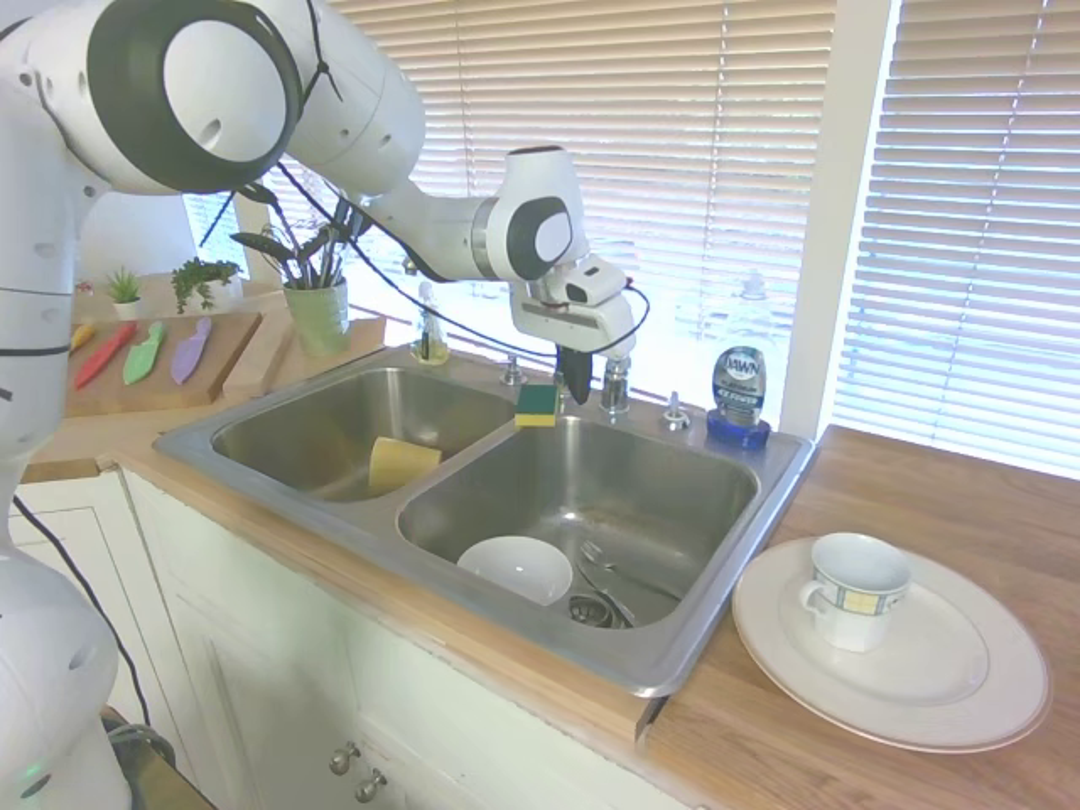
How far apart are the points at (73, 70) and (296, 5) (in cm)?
14.8
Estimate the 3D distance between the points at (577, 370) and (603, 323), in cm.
12.4
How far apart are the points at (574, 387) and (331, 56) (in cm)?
55.7
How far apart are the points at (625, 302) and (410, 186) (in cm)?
28.3
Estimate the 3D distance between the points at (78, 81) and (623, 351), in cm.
59.3
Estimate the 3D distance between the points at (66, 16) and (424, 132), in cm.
24.1
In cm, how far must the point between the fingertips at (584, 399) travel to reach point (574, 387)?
2.8
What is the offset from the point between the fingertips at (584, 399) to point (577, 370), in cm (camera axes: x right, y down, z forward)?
-1.2, -3.9, -4.4
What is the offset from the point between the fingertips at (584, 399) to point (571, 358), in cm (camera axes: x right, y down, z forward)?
-2.1, -5.5, -4.6
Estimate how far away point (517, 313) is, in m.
0.927
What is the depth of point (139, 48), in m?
0.320
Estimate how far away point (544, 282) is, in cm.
80.8
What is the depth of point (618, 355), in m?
0.815
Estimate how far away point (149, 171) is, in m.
0.358
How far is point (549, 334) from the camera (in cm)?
89.7
